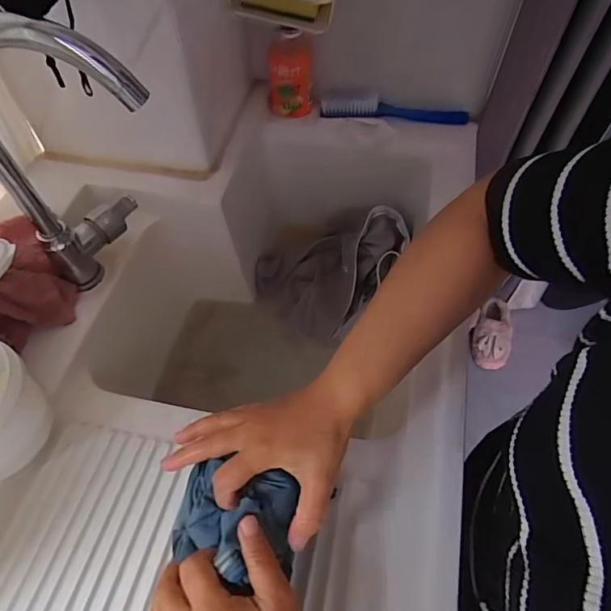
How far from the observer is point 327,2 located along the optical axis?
1.839ft

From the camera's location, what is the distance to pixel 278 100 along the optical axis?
723mm

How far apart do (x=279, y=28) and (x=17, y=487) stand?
0.65 metres

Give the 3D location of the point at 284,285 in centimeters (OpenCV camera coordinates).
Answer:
(-3.6, -3.3, 76.0)

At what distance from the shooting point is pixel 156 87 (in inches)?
22.26

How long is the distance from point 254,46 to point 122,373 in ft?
1.68

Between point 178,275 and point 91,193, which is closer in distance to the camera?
point 91,193

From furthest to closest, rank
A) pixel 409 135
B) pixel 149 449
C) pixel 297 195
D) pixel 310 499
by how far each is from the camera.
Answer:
pixel 297 195, pixel 409 135, pixel 149 449, pixel 310 499

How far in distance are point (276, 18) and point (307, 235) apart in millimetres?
349

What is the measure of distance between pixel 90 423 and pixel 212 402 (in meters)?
0.20

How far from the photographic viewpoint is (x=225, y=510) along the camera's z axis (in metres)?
0.36

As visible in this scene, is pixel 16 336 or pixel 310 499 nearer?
pixel 310 499

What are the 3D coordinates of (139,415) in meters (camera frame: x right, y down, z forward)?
(-0.184, 0.122, 0.499)

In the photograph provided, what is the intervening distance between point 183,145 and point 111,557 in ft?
1.73

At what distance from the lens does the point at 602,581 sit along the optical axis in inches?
8.49

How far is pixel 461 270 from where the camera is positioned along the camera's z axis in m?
0.37

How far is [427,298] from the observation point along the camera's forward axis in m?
0.37

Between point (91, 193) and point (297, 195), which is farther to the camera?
point (297, 195)

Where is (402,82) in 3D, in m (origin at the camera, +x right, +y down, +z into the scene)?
(0.149, -0.345, 0.697)

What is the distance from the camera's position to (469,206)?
1.217ft

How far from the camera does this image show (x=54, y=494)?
465mm

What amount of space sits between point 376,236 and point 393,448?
372 mm

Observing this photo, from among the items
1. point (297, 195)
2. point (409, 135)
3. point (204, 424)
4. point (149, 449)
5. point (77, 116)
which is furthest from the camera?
point (297, 195)
